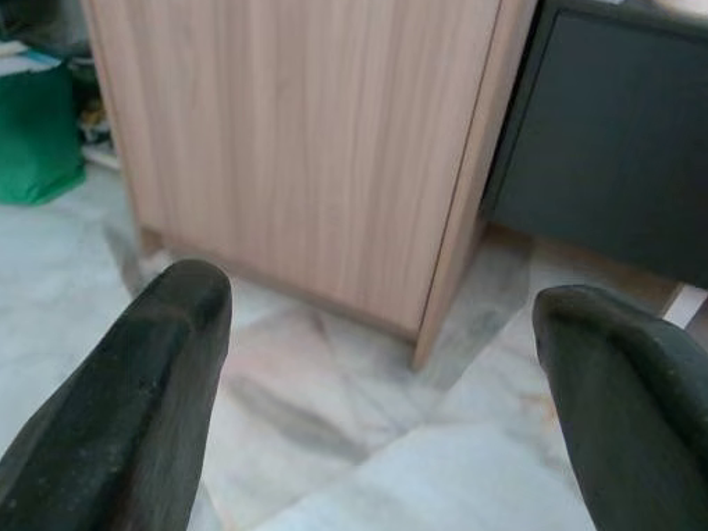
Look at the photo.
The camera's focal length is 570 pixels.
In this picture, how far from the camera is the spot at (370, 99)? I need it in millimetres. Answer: Approximately 673 mm.
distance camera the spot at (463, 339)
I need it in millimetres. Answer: Approximately 1002 mm.
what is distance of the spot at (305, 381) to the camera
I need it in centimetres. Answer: Approximately 90 cm.
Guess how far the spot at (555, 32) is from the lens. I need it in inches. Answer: Approximately 28 in.
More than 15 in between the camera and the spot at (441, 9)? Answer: Yes.
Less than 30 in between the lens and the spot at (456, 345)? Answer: No.
